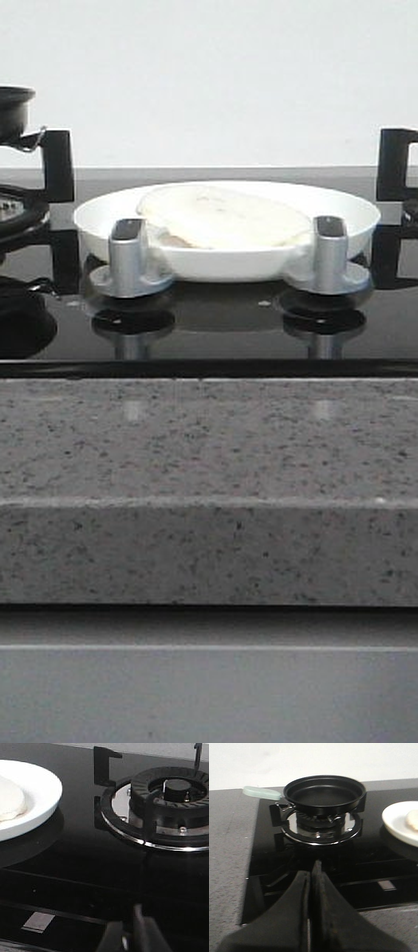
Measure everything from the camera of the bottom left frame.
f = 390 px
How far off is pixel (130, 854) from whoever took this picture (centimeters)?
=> Roughly 39.3 cm.
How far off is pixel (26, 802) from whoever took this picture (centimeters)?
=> Roughly 46.5 cm.
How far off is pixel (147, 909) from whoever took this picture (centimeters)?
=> Roughly 32.8 cm.
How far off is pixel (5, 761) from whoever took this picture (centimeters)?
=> Roughly 52.9 cm.
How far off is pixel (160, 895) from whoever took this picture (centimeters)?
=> Roughly 34.2 cm.
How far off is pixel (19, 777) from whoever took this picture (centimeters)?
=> Roughly 51.2 cm.
